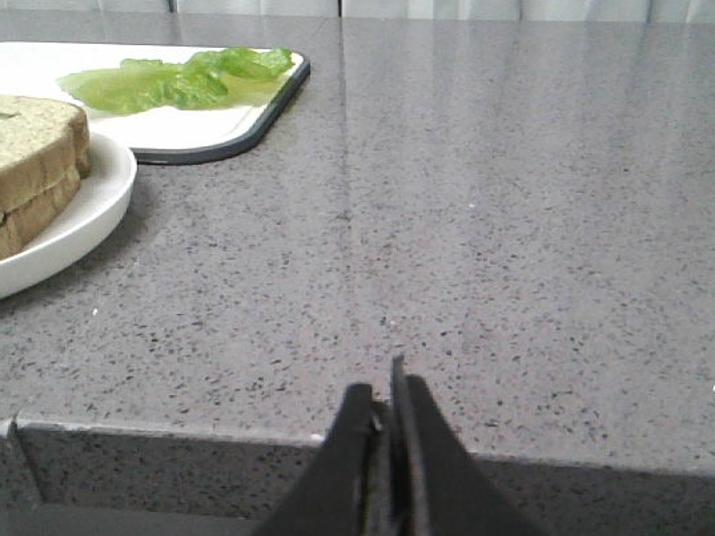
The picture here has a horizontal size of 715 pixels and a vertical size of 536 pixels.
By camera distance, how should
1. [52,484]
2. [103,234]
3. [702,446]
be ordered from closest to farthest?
[702,446], [52,484], [103,234]

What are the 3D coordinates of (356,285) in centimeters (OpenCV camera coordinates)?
(-0.1, 0.7, 27.2)

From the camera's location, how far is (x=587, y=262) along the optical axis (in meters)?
0.285

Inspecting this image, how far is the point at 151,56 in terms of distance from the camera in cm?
56.3

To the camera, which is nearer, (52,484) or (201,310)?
(52,484)

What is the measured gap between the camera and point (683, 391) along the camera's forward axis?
216mm

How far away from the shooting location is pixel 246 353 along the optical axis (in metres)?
0.236

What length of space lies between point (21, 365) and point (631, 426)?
204 millimetres

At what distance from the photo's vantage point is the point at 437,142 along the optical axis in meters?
0.409

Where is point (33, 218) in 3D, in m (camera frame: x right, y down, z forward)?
(-0.145, -0.022, 0.301)

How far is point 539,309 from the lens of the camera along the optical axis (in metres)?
0.256

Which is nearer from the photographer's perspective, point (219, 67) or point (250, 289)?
point (250, 289)

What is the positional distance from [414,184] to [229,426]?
192mm

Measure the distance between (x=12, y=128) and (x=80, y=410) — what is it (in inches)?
6.78

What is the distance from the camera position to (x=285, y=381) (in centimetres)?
22.3

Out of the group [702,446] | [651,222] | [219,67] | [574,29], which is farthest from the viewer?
[574,29]

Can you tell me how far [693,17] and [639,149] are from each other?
0.415 metres

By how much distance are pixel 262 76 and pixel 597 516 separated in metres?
0.357

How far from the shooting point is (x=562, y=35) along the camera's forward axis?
0.659m

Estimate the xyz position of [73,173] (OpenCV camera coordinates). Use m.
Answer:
(-0.143, -0.048, 0.336)

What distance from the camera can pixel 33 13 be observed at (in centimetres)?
75.8

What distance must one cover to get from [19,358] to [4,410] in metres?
0.027

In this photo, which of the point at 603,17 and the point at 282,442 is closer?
the point at 282,442
